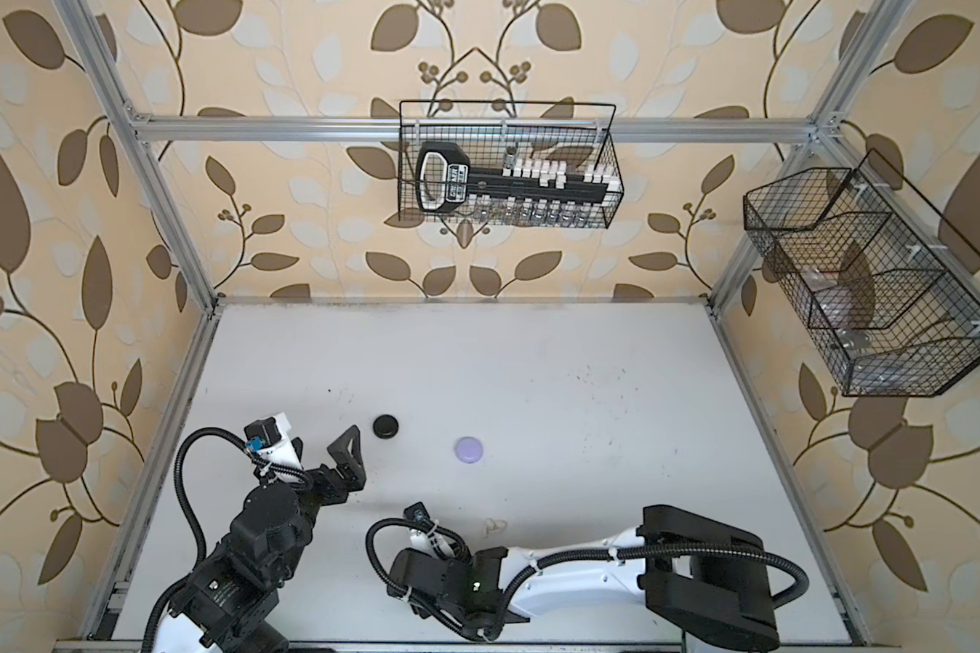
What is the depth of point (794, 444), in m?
1.020
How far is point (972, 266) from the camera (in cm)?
68.6
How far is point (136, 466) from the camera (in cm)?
101.1
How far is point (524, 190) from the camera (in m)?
0.846
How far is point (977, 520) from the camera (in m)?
0.675
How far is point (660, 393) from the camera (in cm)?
107.0
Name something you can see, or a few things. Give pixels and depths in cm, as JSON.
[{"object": "black round earbud case", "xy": [385, 426], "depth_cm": 101.0}, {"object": "black tool in basket", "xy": [446, 182], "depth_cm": 85.2}]
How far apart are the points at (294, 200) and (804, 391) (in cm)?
103.9
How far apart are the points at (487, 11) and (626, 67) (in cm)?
24.6
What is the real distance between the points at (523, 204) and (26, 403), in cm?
77.9
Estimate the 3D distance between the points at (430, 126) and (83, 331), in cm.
66.0
